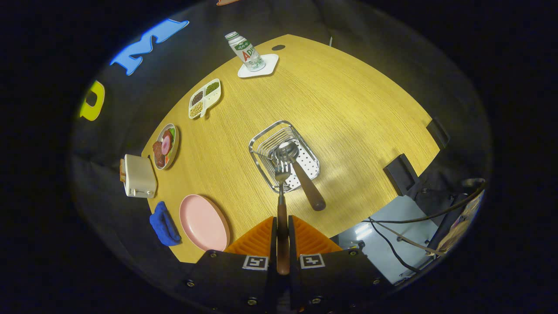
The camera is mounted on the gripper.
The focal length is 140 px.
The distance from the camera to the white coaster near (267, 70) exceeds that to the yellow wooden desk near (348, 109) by 90 mm.
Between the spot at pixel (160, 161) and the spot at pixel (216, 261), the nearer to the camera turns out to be the spot at pixel (216, 261).
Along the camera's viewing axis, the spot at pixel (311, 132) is 270 mm out.
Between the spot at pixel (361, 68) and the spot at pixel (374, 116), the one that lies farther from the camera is the spot at pixel (361, 68).
